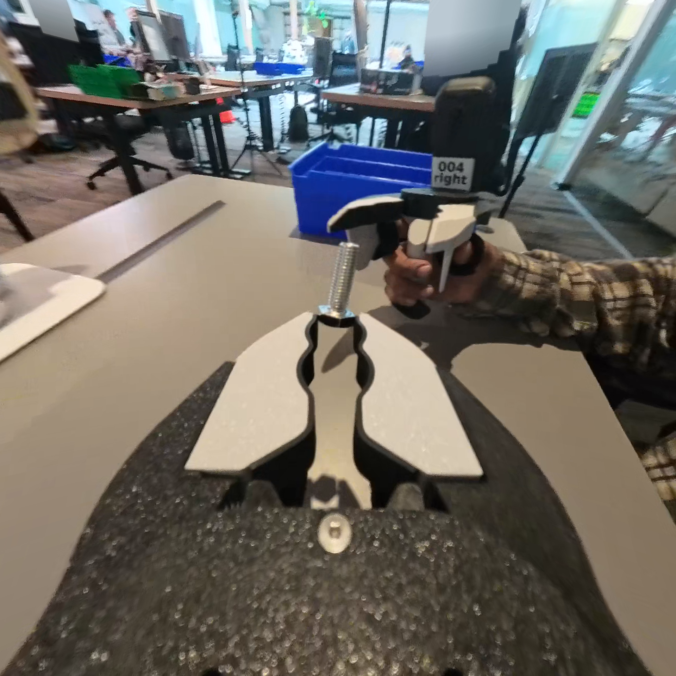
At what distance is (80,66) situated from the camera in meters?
1.616

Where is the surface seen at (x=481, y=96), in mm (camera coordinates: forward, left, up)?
(221, -112, 188)

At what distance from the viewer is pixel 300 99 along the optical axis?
470.5 cm

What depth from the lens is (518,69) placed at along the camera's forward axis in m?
3.978

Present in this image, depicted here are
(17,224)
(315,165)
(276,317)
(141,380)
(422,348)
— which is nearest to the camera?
(141,380)

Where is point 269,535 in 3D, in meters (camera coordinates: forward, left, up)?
(0.049, 0.012, -0.034)

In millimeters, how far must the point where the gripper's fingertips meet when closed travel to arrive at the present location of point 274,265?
306

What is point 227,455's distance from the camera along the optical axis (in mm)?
66

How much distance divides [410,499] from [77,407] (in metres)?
0.295

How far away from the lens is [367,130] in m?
3.922

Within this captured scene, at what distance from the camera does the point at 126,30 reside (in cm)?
436.9

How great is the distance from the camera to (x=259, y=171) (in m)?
3.189

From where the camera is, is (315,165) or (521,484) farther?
(315,165)

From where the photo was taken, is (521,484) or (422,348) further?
(422,348)

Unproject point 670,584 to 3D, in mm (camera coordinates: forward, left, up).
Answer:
(177, -208, -154)

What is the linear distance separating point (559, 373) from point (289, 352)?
0.323 metres

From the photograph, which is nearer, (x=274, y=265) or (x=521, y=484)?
(x=521, y=484)

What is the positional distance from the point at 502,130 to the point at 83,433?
6.981ft

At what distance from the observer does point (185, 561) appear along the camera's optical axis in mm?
45

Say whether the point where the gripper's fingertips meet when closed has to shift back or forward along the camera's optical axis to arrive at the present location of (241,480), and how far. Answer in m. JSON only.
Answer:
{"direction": "back", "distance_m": 0.082}

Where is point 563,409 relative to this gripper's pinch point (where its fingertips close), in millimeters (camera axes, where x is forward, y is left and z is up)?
(123, -213, -77)

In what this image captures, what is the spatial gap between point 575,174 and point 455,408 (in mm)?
4548

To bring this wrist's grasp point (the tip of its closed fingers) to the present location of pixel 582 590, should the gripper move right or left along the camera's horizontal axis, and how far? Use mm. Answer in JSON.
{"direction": "right", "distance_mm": 41}

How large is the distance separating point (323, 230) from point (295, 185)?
0.269 ft

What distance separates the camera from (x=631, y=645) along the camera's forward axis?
15.7 cm

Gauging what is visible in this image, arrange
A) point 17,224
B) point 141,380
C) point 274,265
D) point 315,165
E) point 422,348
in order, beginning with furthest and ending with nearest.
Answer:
point 17,224 > point 315,165 > point 274,265 > point 422,348 > point 141,380

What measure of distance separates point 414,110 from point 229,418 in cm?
182.5
